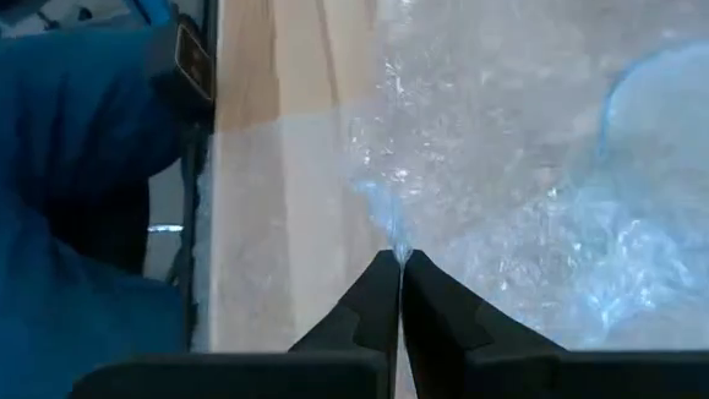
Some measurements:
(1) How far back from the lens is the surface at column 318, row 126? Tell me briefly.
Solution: Roughly 28.4 centimeters.
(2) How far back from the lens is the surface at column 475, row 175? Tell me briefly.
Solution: Roughly 24.6 centimeters.
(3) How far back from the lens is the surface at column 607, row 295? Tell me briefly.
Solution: Roughly 20.2 centimeters.
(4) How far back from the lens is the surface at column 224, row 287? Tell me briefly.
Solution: Roughly 24.1 centimeters.
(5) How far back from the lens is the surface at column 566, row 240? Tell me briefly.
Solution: Roughly 21.8 centimeters.
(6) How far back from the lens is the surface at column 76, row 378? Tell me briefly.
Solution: Roughly 31.9 centimeters.
